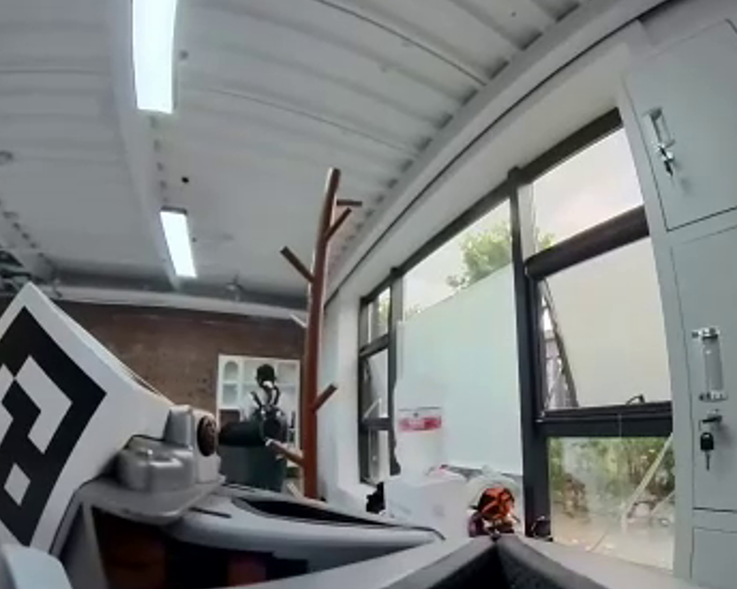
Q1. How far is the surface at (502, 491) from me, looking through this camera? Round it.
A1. It's about 1.2 m away.

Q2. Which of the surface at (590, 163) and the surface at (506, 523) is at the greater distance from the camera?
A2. The more distant is the surface at (590, 163).

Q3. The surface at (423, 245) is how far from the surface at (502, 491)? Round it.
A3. Close to 2.1 m.

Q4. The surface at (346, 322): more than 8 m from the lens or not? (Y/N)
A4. N

